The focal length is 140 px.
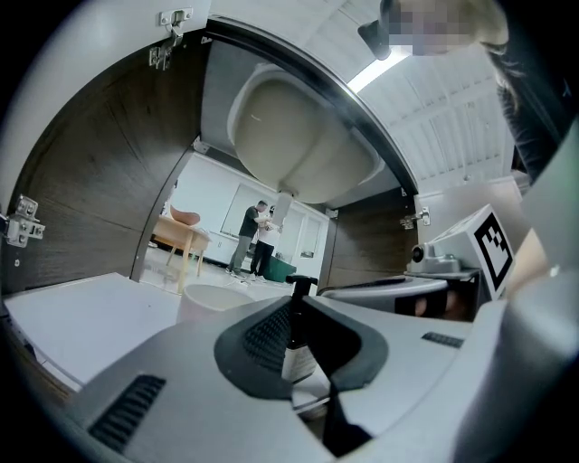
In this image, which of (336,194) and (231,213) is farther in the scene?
(231,213)

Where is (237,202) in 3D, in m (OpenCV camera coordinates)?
(-1.565, -0.871, 3.820)

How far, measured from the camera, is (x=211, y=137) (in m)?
0.426

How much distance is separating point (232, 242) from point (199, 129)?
9.836 feet

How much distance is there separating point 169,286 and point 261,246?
2.047 metres

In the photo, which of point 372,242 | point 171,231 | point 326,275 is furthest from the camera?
point 171,231

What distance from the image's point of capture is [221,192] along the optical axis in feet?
11.698

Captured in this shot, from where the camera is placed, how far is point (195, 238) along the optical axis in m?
0.872

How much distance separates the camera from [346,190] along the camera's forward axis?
438 mm

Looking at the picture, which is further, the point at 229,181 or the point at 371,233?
the point at 229,181

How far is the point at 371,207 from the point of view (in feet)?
1.780

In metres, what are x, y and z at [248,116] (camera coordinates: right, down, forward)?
(-0.107, -0.292, 0.276)

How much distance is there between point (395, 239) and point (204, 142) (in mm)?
826

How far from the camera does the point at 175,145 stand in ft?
0.952

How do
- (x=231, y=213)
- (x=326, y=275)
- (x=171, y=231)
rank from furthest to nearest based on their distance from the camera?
(x=231, y=213), (x=171, y=231), (x=326, y=275)

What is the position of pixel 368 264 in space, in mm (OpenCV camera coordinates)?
(301, 128, 481)

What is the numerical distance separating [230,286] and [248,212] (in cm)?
147.9

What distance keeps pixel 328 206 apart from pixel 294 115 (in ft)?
1.812

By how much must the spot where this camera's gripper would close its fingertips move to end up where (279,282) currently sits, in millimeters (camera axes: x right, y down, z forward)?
(-302, 1230, 3199)

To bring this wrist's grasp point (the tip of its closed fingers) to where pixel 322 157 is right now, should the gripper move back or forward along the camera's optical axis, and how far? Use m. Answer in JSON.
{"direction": "forward", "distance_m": 0.207}

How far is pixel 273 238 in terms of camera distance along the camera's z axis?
9.444ft

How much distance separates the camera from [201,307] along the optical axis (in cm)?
9.2

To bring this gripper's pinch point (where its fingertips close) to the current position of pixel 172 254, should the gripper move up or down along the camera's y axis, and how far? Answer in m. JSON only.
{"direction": "down", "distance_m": 0.223}

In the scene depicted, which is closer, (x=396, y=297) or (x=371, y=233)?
(x=396, y=297)

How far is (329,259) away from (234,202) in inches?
147.09

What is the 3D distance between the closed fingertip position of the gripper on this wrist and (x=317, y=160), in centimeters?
32.2

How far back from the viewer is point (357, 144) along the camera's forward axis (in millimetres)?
311
